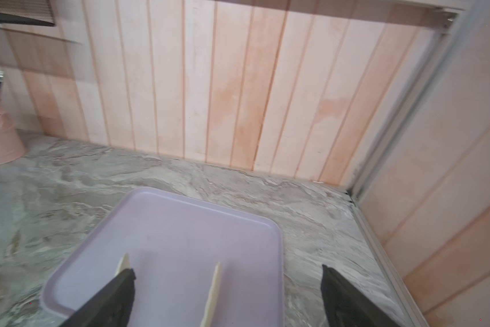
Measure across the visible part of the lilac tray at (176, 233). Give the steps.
Real size ≈ 33.3 cm
Opposite edges: (60, 265), (282, 265)
Size in pixels = 282 - 60 = 222 px
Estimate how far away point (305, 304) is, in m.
0.277
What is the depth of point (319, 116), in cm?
44.4
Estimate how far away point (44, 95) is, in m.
0.517
